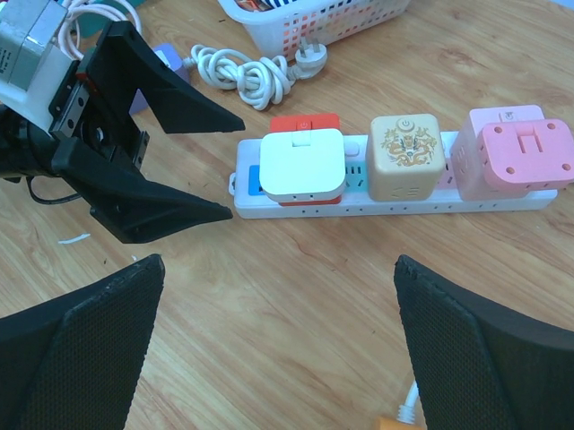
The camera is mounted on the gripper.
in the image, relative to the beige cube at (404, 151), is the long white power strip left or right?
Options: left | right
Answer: left
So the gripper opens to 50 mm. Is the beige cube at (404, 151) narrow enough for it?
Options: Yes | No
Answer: No
